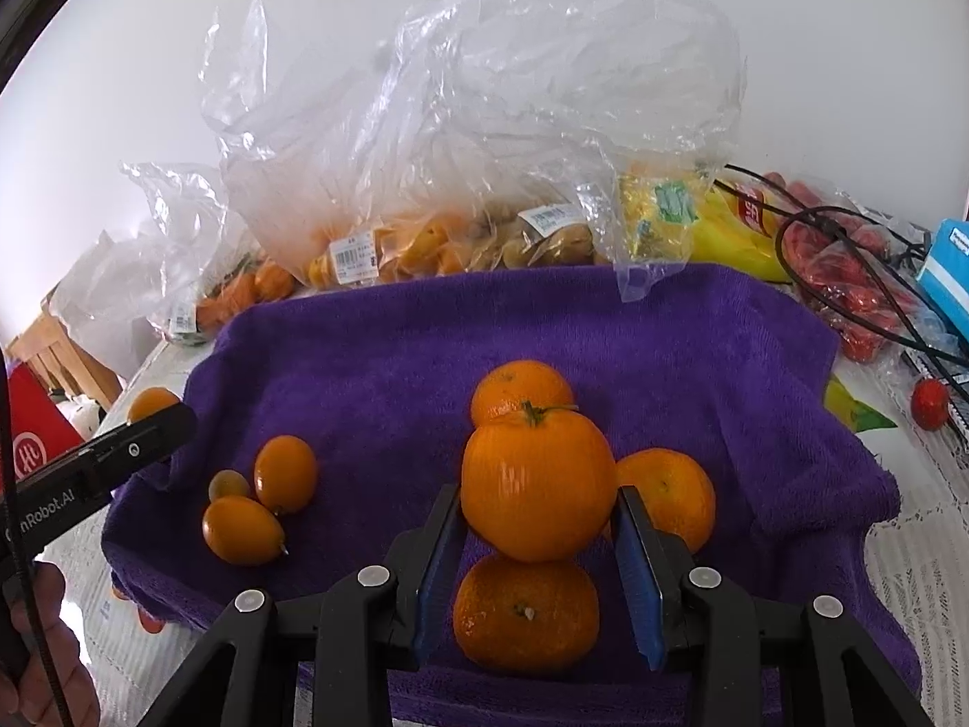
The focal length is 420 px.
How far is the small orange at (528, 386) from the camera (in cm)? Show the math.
True span ≈ 3.9 cm
Edge pixels: (472, 399), (564, 378)
Apparent span = √((564 - 472)² + (399 - 378)²) = 94 px
Depth = focal length · true span / apparent span = 420 · 3.9 / 94 = 17.4 cm
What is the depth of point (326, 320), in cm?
25.2
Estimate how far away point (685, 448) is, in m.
0.172
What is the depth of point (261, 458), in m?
0.162
